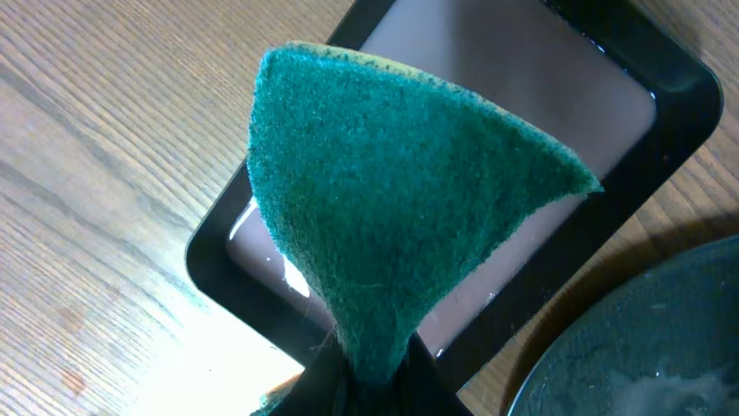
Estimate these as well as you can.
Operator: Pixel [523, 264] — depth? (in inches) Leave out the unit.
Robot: 9.9
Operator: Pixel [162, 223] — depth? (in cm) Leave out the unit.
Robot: 26.8
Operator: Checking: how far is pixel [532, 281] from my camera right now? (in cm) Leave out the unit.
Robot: 23.8
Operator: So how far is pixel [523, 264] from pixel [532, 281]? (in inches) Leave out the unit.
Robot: 0.6
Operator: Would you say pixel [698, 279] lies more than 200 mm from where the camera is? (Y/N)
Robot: Y
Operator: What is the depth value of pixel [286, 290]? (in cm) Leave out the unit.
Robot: 26.8
